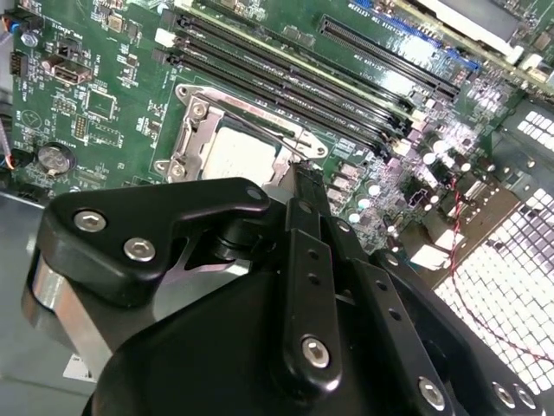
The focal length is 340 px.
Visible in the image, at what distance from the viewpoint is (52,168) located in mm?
231

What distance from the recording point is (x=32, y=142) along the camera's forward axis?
22.7cm

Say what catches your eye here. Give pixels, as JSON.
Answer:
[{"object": "thin wire lever", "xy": [278, 134]}]

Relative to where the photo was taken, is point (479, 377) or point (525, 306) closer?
point (479, 377)

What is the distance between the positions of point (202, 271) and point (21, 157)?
203 millimetres

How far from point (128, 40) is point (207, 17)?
0.161ft

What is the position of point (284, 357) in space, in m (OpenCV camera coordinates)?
(0.001, 0.027, 0.061)

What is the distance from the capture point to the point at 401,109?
206 mm

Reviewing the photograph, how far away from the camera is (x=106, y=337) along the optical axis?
64 millimetres

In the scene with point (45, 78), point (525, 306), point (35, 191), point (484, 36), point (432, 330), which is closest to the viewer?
point (432, 330)

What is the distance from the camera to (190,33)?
7.21 inches

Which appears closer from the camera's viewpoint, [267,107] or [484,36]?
[484,36]

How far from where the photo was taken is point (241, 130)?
215 mm

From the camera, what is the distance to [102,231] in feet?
0.236

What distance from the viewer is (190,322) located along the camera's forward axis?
67 mm

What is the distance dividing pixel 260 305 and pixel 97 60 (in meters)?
0.189

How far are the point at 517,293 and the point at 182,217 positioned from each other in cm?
19.3

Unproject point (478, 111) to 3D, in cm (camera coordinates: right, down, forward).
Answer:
(12.6, -5.9, 21.2)
